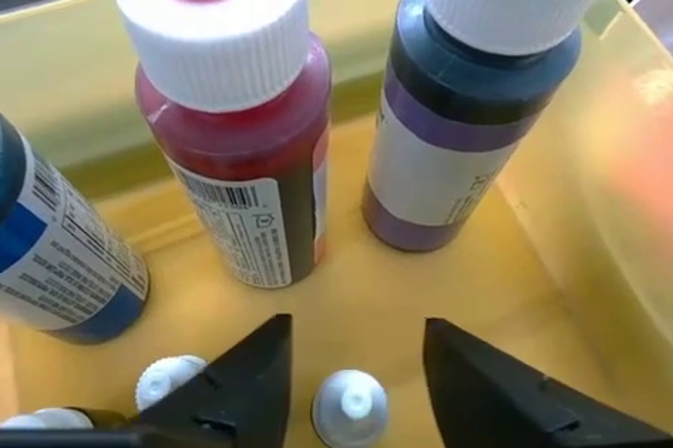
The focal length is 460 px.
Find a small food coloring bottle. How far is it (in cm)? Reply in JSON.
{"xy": [234, 70], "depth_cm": 6.3}
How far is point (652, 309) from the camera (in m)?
0.12
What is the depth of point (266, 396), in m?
0.07
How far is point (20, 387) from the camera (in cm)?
13.4
